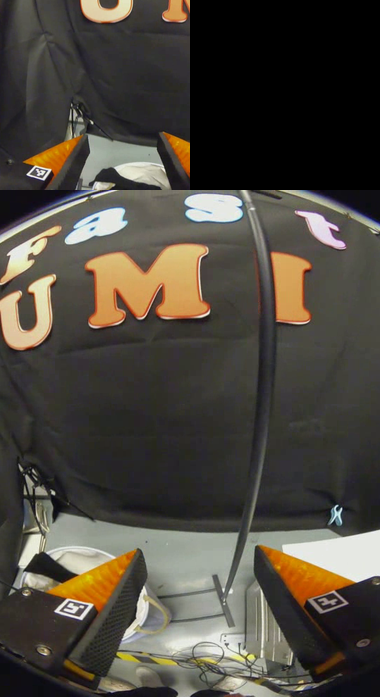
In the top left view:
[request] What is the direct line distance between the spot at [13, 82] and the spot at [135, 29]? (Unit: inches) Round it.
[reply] Around 30 inches
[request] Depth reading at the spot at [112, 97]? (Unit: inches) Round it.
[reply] Around 40 inches
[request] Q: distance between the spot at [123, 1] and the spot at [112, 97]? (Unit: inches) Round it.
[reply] Around 28 inches
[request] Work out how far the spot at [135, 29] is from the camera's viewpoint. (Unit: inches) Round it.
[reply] Around 25 inches
